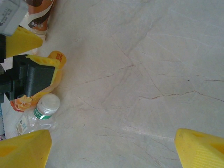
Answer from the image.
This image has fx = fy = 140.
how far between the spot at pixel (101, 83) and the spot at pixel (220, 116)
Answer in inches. ~6.4 in.
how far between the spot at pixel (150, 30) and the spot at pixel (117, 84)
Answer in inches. ~3.5 in.
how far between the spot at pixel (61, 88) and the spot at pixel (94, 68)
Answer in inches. ~4.3 in.
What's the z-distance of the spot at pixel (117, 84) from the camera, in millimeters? ~215 mm.
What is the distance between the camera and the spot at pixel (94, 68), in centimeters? ~23.9 cm.
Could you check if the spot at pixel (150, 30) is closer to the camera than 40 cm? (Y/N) Y.
